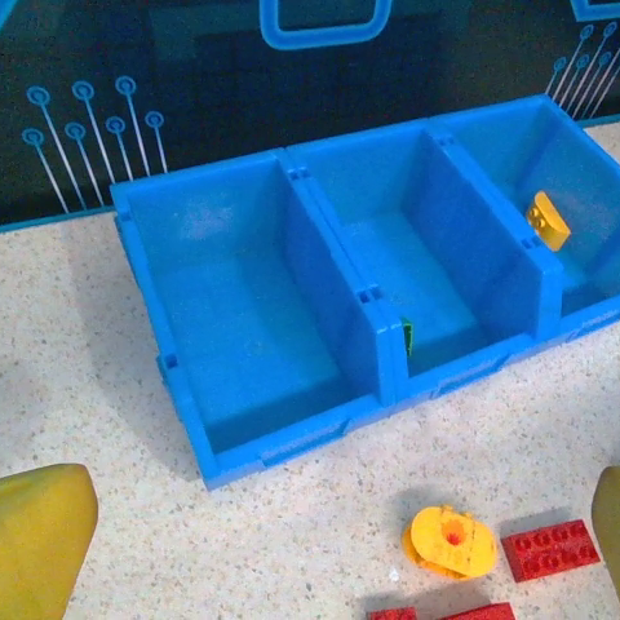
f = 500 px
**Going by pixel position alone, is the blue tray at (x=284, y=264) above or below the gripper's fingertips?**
Above.

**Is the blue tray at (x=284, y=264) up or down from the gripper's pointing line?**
Down.

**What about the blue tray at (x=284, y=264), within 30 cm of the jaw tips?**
No.

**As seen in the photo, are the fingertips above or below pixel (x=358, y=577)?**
Above.

